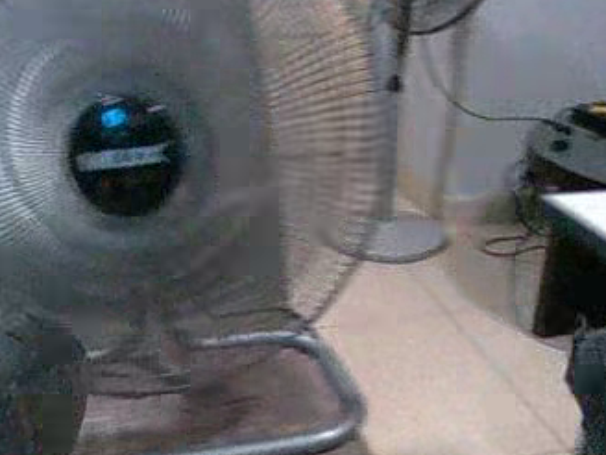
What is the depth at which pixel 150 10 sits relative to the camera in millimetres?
588

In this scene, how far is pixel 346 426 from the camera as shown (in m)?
0.73

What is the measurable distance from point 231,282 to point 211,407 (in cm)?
14.3

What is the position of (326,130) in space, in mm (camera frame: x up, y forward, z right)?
(81, 651, 19)

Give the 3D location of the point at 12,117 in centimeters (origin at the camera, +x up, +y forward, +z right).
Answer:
(8.4, 58.5, -22.6)

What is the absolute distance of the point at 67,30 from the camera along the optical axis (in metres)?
0.58

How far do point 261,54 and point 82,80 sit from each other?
5.58 inches

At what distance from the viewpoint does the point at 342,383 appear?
79.6 centimetres

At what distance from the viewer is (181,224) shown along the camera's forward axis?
0.62 m

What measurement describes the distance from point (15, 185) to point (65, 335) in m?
0.55

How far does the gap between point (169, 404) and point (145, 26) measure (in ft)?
1.24

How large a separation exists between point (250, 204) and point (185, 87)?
4.43 inches

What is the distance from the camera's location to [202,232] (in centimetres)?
66.6

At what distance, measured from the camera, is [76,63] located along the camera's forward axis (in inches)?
22.93

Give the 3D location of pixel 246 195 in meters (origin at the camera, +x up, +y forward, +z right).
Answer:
(0.026, 0.641, -0.048)

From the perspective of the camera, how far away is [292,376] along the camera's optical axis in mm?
808

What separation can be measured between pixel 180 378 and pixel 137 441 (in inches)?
3.72

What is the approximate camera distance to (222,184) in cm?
62.4
